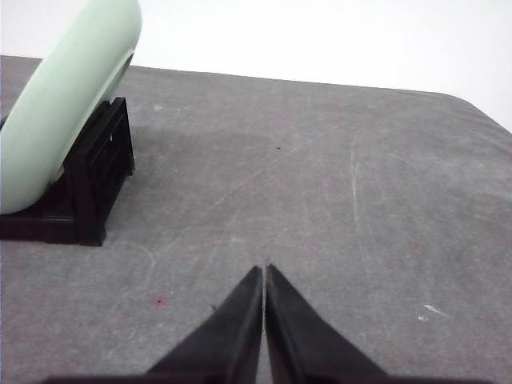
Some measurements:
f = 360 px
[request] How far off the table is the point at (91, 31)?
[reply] 15.7cm
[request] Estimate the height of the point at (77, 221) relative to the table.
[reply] 2.3cm
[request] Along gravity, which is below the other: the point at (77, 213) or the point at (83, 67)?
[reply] the point at (77, 213)
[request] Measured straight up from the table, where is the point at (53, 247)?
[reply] 0.0cm
